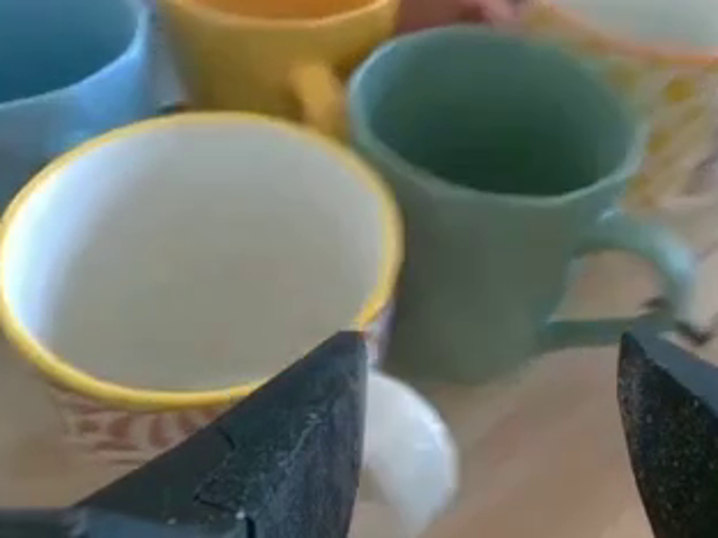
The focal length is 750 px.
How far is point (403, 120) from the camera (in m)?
0.25
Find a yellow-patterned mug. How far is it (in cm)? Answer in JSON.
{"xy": [668, 28], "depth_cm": 26.7}
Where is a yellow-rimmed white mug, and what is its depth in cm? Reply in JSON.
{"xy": [196, 247], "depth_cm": 19.8}
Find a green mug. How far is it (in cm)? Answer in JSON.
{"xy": [498, 136], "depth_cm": 26.1}
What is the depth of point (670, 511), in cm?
8.8
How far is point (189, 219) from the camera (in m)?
0.20
